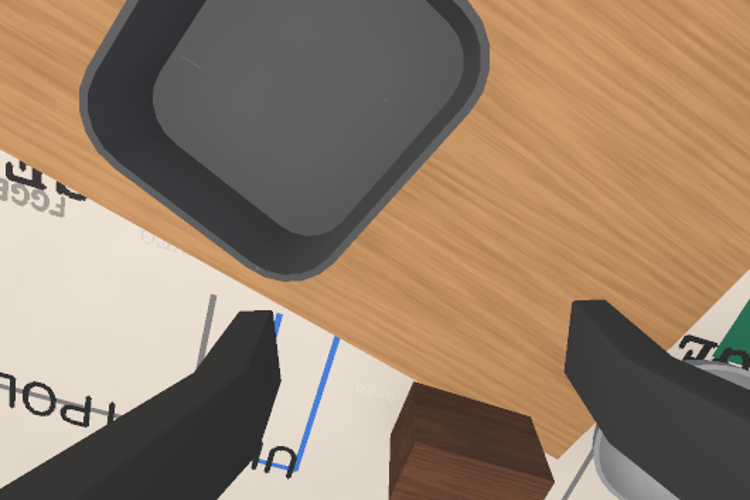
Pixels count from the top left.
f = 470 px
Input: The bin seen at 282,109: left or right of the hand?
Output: Left for the bin seen at 282,109.
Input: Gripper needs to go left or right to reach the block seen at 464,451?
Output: Right, that's it.
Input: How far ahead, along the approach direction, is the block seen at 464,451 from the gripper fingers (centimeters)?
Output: 8.1 cm or so.
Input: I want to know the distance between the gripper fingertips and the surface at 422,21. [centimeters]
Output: 15.4 cm from the fingertips.
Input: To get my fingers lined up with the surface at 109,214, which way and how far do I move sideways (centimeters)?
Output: For the surface at 109,214: 15.8 cm to the left.
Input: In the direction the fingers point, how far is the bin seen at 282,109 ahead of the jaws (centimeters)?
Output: Something like 12.6 cm.
